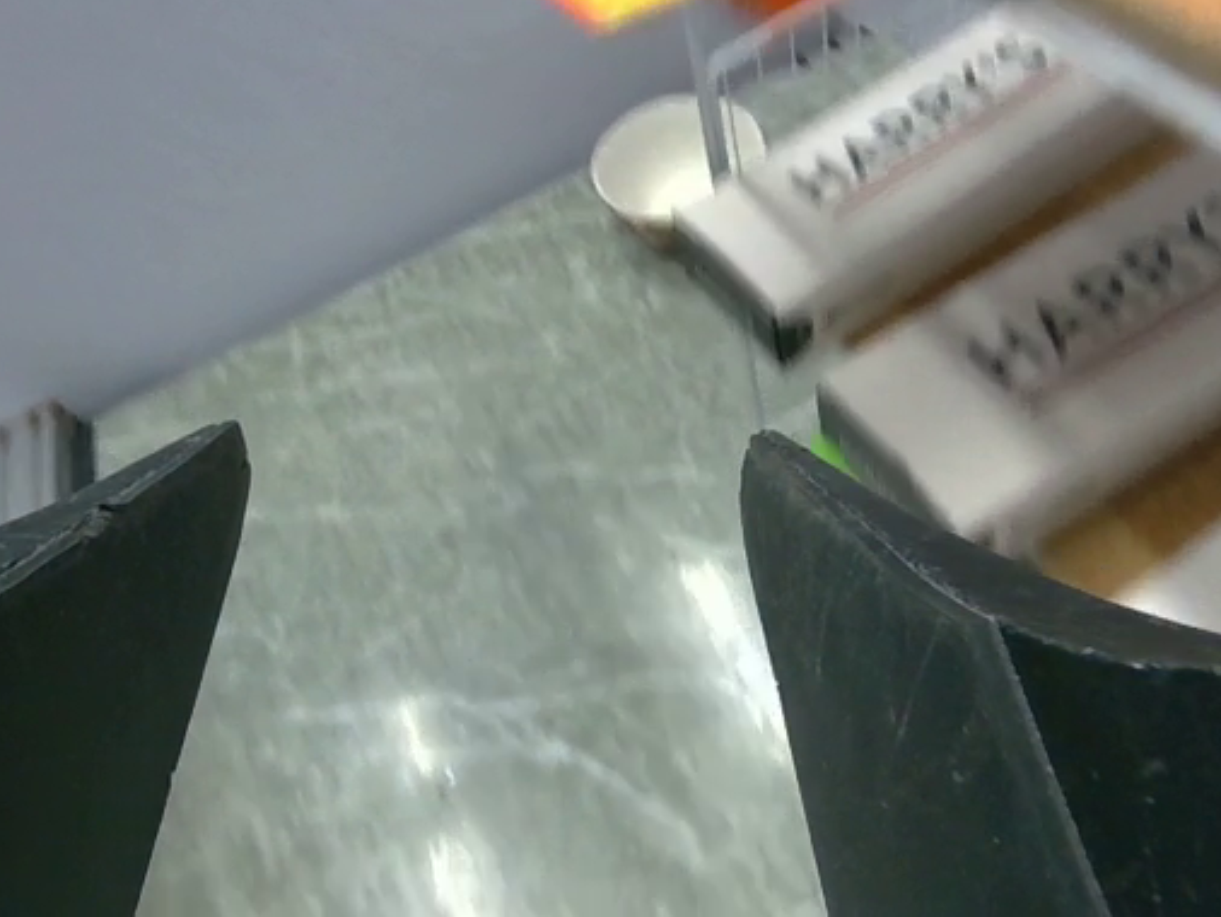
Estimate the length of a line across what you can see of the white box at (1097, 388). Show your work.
Actual size: about 6.5 cm
Endpoints: (1015, 257), (1148, 470)
Size in pixels = sqrt((1148 - 1015)^2 + (470 - 257)^2) = 251 px
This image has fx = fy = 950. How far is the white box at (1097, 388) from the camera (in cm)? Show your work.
Distance = focal length * actual size / size in pixels = 950 * 6.5 / 251 = 24.6 cm
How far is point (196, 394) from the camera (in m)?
0.745
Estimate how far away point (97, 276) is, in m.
0.706
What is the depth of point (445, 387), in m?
0.671
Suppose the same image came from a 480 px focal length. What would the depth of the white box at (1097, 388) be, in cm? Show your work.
Distance = focal length * actual size / size in pixels = 480 * 6.5 / 251 = 12.4 cm
